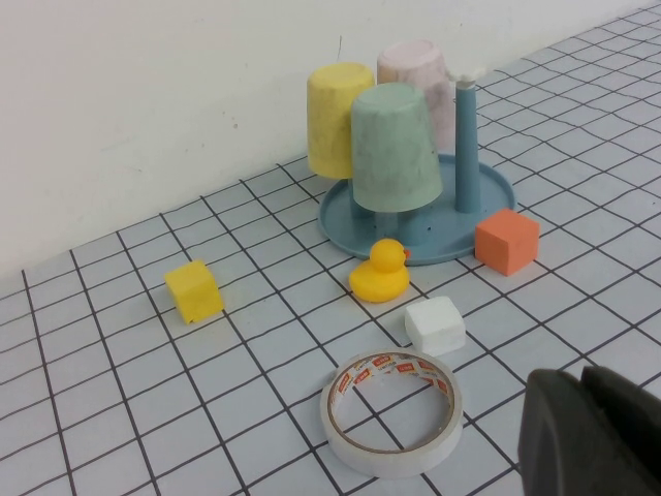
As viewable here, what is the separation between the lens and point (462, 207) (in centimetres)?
59.3

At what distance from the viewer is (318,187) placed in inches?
26.74

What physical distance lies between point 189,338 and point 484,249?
0.831ft

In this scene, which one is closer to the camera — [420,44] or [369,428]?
[369,428]

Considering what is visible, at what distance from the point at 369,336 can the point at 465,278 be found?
0.100 metres

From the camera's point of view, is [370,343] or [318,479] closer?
[318,479]

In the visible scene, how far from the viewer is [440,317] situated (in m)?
0.446

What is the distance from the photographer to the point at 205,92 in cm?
65.5

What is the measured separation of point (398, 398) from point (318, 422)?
2.22 inches

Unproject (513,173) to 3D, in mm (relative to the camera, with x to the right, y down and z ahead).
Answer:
(186, -84, 647)

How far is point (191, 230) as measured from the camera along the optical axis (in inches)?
25.45

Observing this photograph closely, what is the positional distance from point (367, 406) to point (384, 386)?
0.020 m

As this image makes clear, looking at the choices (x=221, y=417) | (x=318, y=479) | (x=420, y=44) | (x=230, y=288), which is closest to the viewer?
(x=318, y=479)

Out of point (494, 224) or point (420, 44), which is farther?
point (420, 44)

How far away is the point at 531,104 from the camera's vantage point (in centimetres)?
76.6

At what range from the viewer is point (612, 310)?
0.468 meters

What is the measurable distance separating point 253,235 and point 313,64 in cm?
22.0

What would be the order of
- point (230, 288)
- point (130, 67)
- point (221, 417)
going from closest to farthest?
point (221, 417) → point (230, 288) → point (130, 67)

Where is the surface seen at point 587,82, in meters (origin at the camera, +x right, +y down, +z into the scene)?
(0.319, -0.216, 0.793)

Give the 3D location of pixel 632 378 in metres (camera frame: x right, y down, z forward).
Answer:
(0.197, 0.081, 0.416)

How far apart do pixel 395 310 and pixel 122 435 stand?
22.1cm

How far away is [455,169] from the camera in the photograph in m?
0.582

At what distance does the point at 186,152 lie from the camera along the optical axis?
674mm
